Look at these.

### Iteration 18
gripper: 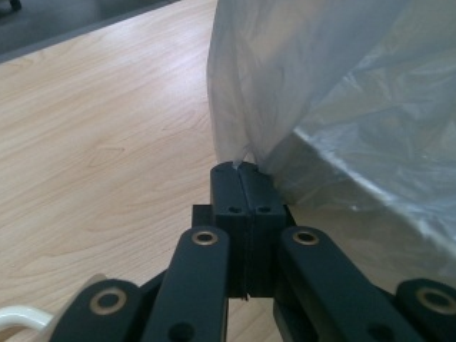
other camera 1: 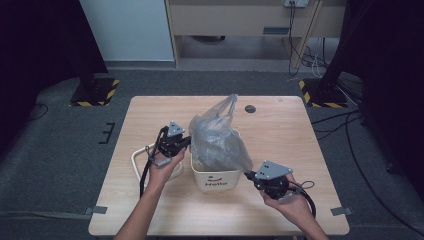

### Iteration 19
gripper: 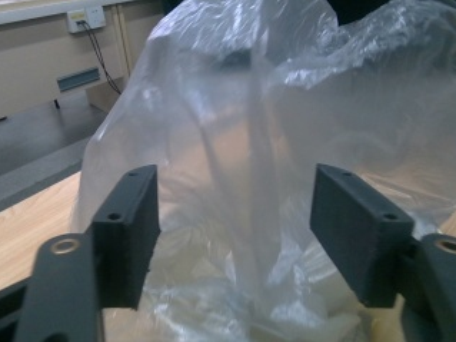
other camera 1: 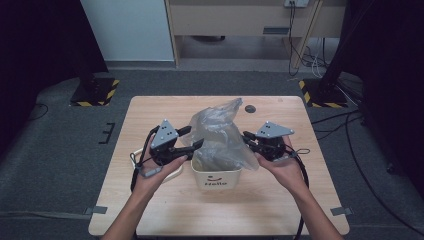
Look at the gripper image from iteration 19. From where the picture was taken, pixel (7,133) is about 171.4 cm away.
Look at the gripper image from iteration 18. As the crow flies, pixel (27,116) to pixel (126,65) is 11.0 cm.
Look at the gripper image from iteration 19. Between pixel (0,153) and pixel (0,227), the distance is 149.1 cm.
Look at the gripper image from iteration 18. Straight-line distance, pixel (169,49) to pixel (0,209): 23.1 cm.
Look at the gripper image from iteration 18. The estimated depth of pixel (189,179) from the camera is 23.7 cm.
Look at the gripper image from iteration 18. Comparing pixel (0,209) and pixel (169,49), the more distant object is pixel (169,49).
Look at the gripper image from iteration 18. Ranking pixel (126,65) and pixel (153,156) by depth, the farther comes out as pixel (126,65).
